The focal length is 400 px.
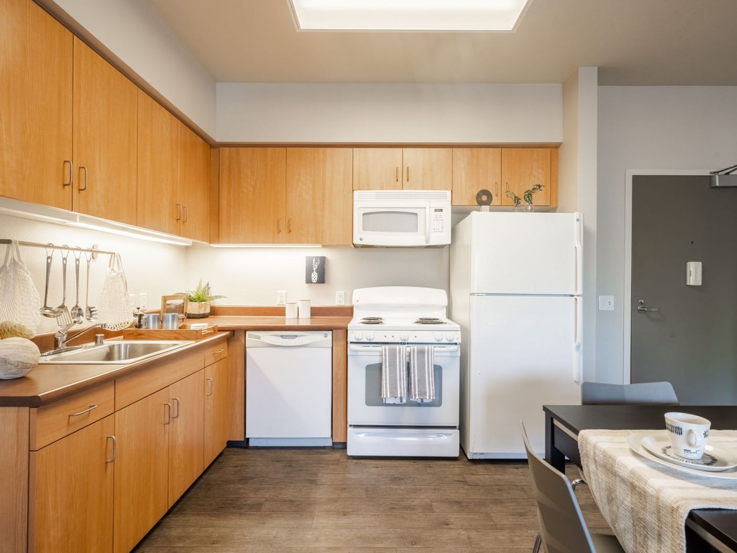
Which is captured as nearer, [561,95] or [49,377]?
[49,377]

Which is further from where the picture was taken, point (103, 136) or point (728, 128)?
point (728, 128)

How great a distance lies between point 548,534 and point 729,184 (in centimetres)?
335

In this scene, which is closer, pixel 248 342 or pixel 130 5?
pixel 130 5

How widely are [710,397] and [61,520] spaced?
4015 millimetres

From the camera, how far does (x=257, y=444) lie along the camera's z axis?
9.44 ft

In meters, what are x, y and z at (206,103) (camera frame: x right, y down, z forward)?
(-1.19, -1.28, 2.98)

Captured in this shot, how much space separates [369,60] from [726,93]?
2.84 metres

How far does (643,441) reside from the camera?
1.06m

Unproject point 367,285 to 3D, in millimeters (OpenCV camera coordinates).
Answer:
(-7, 80, 3464)

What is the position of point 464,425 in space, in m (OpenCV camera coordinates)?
(0.68, 1.05, 2.80)

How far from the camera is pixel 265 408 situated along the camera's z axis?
2.83m

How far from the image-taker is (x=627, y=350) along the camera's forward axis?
3.06 meters

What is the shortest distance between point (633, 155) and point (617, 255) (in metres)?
0.81

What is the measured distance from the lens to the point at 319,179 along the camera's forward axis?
10.4ft

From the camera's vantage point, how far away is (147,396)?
5.87 ft

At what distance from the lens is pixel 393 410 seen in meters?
2.71

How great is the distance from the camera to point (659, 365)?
10.0 feet

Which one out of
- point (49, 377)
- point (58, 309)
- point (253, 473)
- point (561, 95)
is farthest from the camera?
point (561, 95)

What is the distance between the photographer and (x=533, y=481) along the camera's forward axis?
1028 mm

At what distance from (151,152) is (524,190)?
8.60 ft

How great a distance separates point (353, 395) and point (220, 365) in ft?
3.01

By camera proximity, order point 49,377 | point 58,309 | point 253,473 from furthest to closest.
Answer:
point 253,473, point 58,309, point 49,377
